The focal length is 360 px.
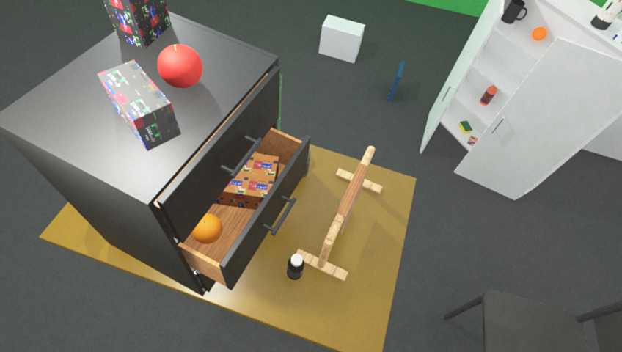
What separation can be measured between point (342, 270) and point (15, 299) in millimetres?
1752

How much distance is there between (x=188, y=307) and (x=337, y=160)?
3.827 feet

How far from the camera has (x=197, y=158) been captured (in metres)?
0.60

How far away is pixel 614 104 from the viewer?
1.66 metres

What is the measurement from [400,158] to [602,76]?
1162mm

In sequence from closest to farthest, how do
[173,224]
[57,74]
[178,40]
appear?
[173,224]
[57,74]
[178,40]

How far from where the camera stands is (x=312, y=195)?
46.13 inches

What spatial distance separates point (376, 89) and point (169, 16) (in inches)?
88.54

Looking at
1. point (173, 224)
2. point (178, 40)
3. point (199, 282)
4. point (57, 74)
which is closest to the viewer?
point (173, 224)

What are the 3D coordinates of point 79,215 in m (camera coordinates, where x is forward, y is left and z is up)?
(1.059, 0.684, -0.118)

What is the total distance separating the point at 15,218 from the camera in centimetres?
199.7

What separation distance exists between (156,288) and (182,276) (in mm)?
1150

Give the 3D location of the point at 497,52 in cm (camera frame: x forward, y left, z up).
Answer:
(229.5, -119.7, 79.2)

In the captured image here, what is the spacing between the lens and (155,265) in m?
0.94

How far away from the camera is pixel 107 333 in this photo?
1728 millimetres

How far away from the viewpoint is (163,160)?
57.9 centimetres

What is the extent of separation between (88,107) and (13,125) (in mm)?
113

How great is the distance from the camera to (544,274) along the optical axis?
210.8cm

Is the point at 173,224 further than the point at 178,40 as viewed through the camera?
No

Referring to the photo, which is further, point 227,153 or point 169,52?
point 227,153

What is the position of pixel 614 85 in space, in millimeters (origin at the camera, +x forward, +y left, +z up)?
(1598, -1354, 404)

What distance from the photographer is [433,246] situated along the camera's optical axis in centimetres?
214.0
